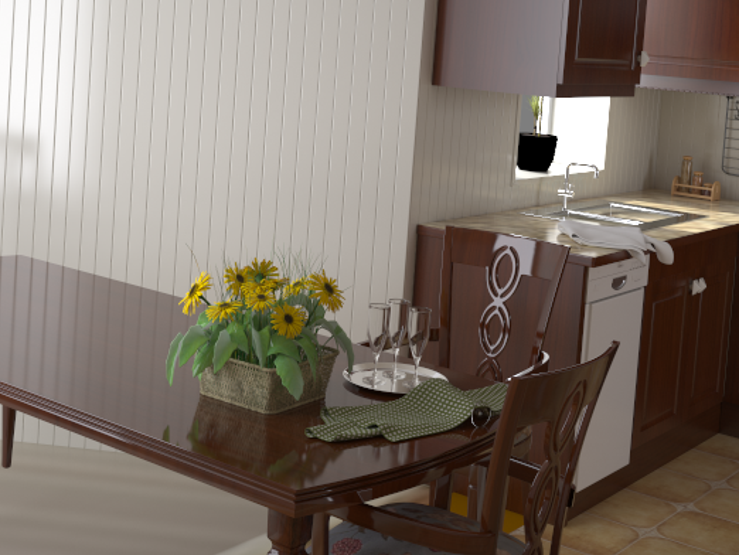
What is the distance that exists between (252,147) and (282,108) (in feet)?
0.52

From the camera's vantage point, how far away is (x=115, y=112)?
395cm

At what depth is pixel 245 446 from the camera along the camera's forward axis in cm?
203

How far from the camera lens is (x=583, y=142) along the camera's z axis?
5058 mm

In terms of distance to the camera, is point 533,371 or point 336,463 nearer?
point 336,463

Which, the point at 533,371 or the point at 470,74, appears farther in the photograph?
the point at 470,74

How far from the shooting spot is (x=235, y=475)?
194 cm

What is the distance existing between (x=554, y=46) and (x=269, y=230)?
1.06m

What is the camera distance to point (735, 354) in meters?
4.75

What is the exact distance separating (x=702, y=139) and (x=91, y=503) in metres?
2.98

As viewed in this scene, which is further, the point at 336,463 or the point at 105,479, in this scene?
the point at 105,479

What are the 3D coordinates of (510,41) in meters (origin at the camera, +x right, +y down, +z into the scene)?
(0.43, -0.71, 3.74)

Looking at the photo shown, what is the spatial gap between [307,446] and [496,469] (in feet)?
1.03

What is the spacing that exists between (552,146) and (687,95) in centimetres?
91

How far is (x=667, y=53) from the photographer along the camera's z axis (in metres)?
4.86

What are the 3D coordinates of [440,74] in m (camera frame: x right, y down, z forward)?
(0.23, -0.64, 3.90)

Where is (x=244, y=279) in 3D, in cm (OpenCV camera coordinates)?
(-23, 0, 228)

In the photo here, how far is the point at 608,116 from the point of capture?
4.98 m

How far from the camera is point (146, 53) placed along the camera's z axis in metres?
3.90

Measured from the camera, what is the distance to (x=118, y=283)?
3.09 metres

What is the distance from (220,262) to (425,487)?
3.15 feet

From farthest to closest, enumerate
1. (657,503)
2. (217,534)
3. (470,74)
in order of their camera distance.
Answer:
(657,503)
(470,74)
(217,534)

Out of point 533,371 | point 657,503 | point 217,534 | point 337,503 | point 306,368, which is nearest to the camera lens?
point 337,503
